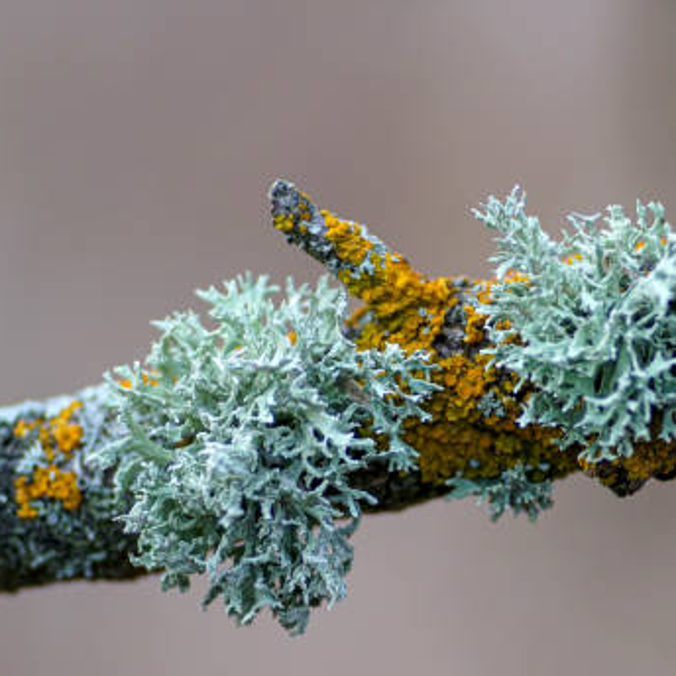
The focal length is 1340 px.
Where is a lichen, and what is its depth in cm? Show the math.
Location: (260, 445)
Edge pixels: (205, 602), (323, 283)
Span in pixels = √((323 - 205)² + (602 - 283)²) = 340 px
Actual span ≈ 2.9 cm
Distance = focal length × actual span / span in pixels = 1340 × 2.9 / 340 = 11.4 cm
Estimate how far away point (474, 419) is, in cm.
11.6
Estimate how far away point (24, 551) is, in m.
0.129
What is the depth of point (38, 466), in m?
0.127
